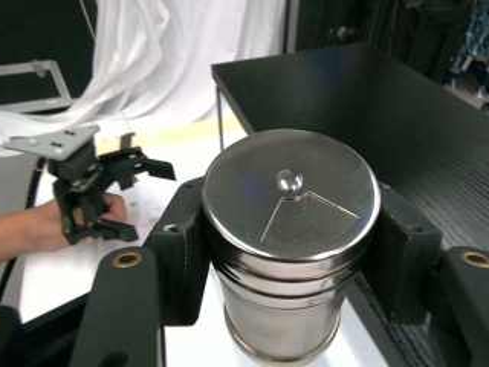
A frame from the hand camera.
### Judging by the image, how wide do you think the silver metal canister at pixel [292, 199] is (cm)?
3.6 cm

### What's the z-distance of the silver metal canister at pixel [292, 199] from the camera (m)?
0.080 m

